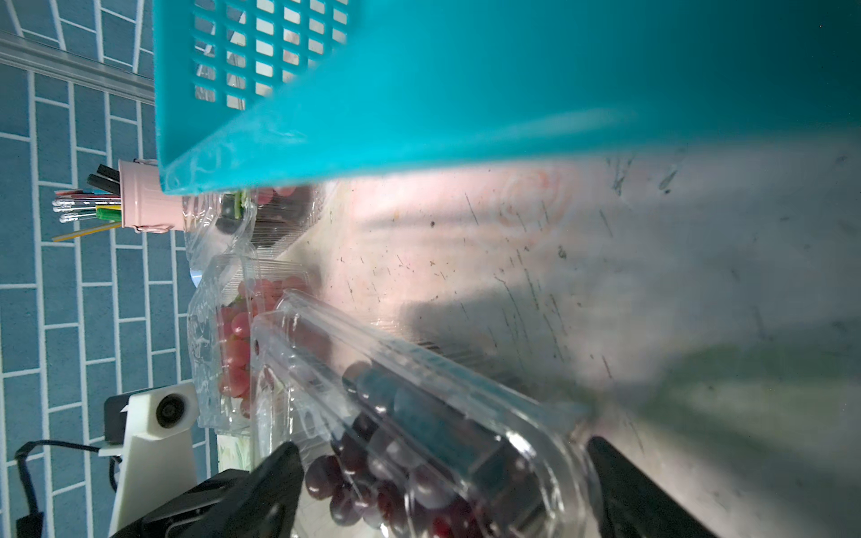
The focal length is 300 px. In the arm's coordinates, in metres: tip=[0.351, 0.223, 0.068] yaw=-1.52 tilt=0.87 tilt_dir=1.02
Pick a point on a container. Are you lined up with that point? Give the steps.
Container: at (243, 283)
Spot straight below the gripper: (522, 397)
Gap right in the picture ≈ -0.195 m
Gap up in the picture ≈ 0.044 m
Picture right, in the arm's axes = (cos(yaw), sin(yaw)) = (cos(-1.52), sin(-1.52)) = (0.051, -0.999)
Picture up, in the arm's axes = (-sin(yaw), cos(yaw)) = (0.999, 0.051)
Move = gap right × picture right + gap up × picture up = -0.195 × (0.051, -0.999) + 0.044 × (0.999, 0.051) = (0.034, 0.197) m
Goal = tip + move = (0.351, 0.223) + (0.034, 0.197) = (0.385, 0.420) m
Length of the move = √(0.034² + 0.197²) = 0.200 m
Lined up (within 0.02 m)? 0.200 ≥ 0.02, so no
